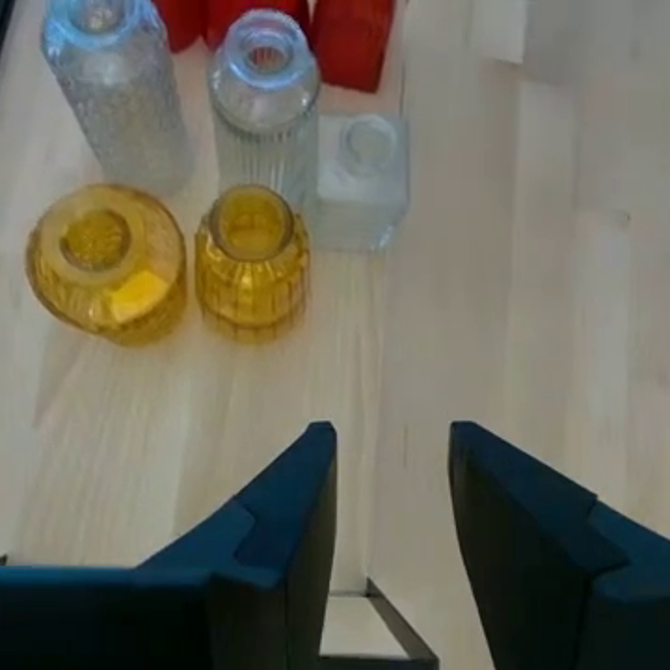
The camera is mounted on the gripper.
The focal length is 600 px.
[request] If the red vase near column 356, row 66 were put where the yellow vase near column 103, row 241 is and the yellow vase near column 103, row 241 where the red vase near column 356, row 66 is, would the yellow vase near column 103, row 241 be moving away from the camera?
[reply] Yes
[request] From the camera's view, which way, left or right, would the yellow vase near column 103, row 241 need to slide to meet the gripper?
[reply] Right
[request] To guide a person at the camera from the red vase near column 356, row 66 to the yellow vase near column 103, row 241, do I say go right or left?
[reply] Left
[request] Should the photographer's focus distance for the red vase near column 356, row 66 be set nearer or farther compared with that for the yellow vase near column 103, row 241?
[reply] Farther
